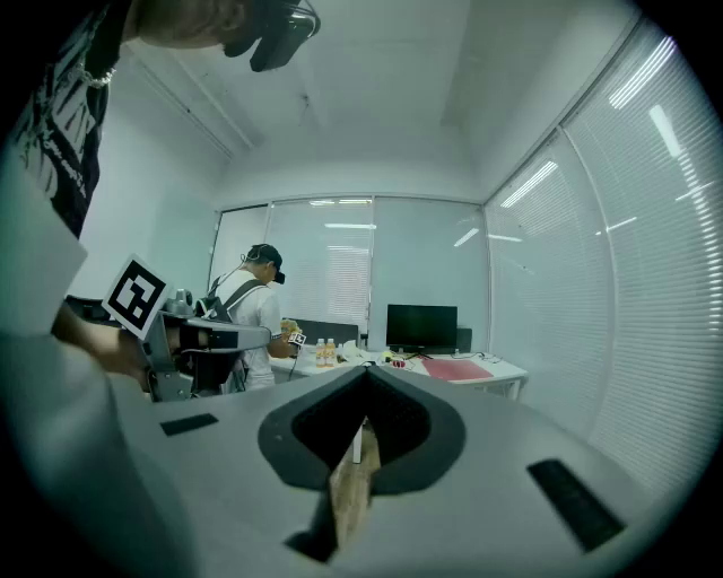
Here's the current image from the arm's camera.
Point to a white desk. Don't guess: give 'null' if it isn't shown.

(512, 374)

From the camera's point of view, is the surface at (357, 243) or the surface at (421, 359) farther away?

The surface at (357, 243)

What depth would a depth sensor at the camera report for the surface at (488, 330) (cm)? No need to be exact.

103 centimetres

